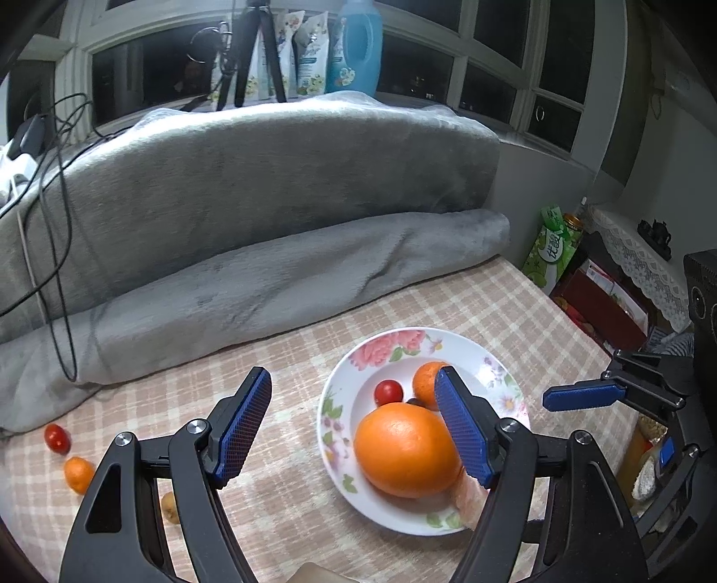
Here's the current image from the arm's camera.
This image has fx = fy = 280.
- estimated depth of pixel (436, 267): 33.8 cm.
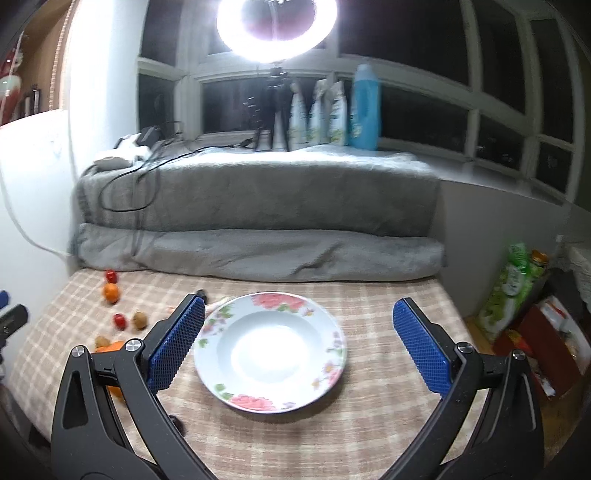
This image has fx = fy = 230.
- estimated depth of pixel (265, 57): 38.5 cm.
